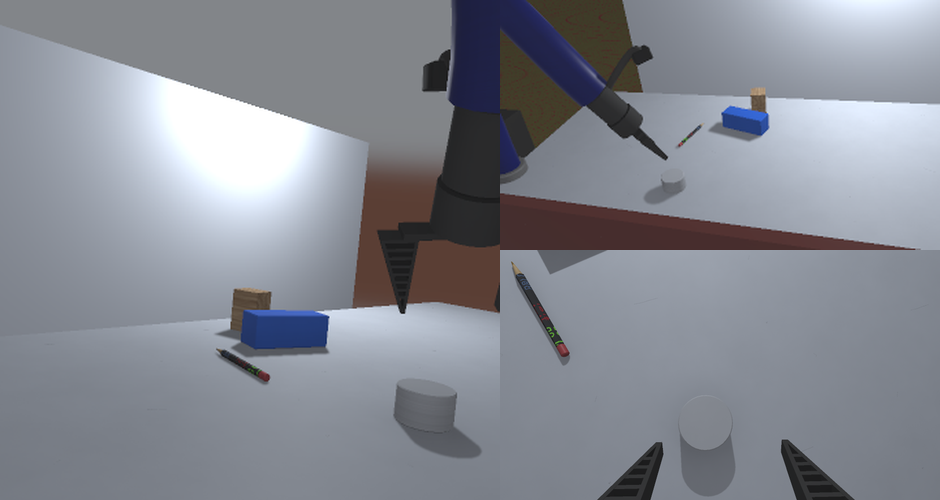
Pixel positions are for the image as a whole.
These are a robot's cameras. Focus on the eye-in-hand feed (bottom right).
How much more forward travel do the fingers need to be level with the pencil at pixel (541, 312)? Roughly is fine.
14 cm
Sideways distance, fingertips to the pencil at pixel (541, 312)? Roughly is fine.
Left 19 cm
